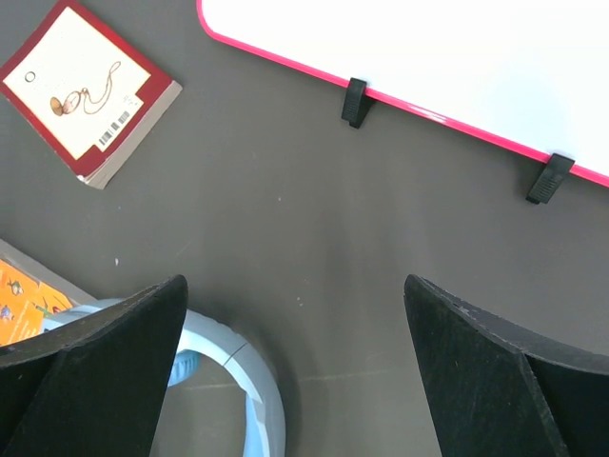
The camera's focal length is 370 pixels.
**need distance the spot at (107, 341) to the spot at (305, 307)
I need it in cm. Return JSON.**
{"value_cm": 21.3}

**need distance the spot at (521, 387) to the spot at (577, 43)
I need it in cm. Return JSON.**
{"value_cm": 22.1}

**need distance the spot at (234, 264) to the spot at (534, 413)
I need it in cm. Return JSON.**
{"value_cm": 26.7}

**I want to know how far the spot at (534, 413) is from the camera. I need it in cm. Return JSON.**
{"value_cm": 6.8}

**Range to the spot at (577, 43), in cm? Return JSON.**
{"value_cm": 20.7}

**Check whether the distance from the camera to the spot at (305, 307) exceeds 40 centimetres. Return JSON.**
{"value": false}

